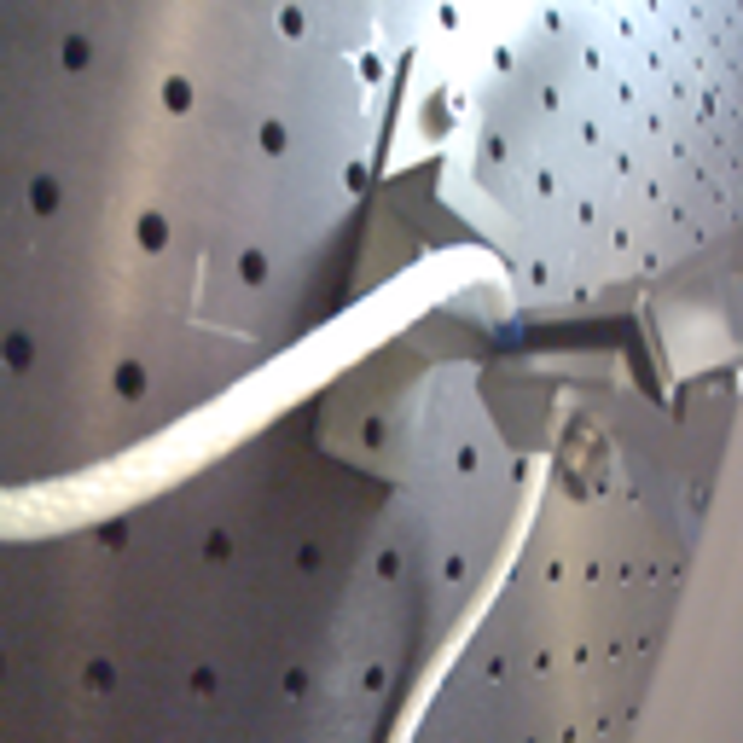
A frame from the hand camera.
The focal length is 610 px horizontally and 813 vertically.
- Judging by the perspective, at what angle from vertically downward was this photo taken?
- 35°
